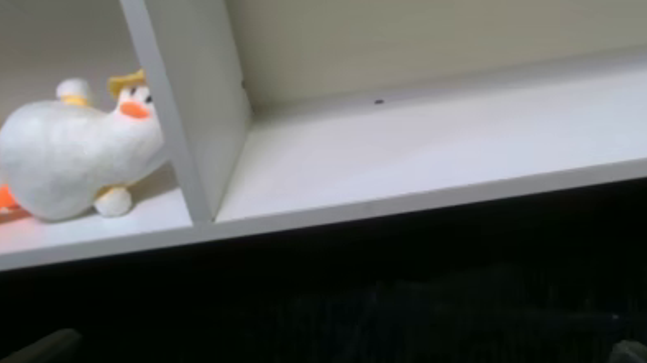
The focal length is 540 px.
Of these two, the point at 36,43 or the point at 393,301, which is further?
the point at 36,43

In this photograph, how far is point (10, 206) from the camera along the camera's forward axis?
359mm

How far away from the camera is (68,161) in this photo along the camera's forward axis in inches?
13.05

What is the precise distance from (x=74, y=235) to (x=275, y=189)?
0.126 metres

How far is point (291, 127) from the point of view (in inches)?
17.11

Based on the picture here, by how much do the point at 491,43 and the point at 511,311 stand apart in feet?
0.779

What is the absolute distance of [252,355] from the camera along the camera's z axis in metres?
0.346

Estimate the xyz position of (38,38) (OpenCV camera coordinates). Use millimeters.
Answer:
(-228, -115, 439)

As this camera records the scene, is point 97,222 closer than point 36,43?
Yes

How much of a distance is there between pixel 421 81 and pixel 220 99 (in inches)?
7.39

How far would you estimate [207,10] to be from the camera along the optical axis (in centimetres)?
38.2

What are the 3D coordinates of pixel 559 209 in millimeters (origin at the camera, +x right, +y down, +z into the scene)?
(184, 22, 411)

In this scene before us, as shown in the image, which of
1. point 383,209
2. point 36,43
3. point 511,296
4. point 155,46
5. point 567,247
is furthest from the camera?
point 36,43

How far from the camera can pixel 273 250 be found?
1.456 ft

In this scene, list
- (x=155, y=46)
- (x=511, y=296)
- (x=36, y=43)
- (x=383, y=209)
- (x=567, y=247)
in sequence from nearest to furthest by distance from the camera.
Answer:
1. (x=155, y=46)
2. (x=383, y=209)
3. (x=511, y=296)
4. (x=567, y=247)
5. (x=36, y=43)

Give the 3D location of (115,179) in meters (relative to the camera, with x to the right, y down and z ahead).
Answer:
(-0.130, -0.001, 0.344)

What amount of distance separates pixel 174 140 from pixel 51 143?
8.9 cm

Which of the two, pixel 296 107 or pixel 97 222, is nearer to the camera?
pixel 97 222

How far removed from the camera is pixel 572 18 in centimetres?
44.5

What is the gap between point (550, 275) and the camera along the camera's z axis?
352 mm

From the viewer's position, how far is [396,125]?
401 millimetres

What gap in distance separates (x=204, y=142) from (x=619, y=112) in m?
0.275

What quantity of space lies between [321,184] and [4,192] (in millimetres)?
208
